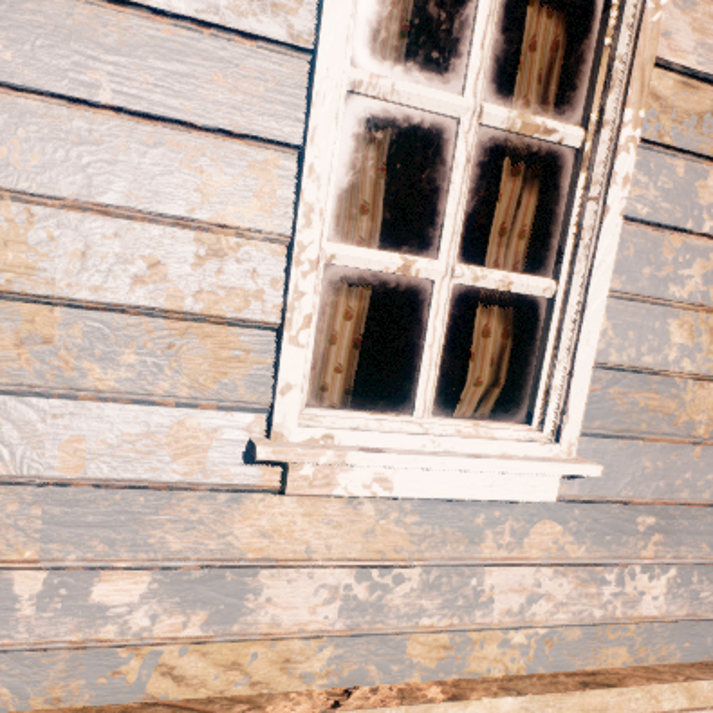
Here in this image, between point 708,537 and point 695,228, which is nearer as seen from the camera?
point 695,228

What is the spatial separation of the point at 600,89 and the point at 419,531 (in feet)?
4.45

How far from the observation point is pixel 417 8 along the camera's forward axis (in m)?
5.57

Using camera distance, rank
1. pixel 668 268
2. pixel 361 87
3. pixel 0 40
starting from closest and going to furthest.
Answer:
1. pixel 0 40
2. pixel 361 87
3. pixel 668 268

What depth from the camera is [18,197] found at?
1.21m

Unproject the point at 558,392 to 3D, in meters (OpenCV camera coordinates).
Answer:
(0.59, 0.12, 1.79)

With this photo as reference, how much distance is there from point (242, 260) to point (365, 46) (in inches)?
28.2

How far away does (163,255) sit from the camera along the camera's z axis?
1334 mm

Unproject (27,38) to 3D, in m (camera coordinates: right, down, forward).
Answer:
(-0.69, -0.66, 1.19)

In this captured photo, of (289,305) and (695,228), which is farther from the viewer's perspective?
(695,228)

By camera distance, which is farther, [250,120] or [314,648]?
[314,648]

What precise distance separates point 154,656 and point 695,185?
2.07 meters

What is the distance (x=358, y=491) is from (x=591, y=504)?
85 cm

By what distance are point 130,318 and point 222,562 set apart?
67 cm

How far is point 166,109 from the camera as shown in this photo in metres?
1.30

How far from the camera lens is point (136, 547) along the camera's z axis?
137cm

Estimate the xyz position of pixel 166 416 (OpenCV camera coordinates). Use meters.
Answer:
(-0.47, 0.15, 1.38)

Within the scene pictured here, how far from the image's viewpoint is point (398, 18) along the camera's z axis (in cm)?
166

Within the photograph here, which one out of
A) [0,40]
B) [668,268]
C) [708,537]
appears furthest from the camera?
[708,537]

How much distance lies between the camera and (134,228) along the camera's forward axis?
1310 millimetres

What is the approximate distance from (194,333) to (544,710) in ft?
5.17

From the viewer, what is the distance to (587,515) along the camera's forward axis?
1908mm

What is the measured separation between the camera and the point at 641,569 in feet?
6.66
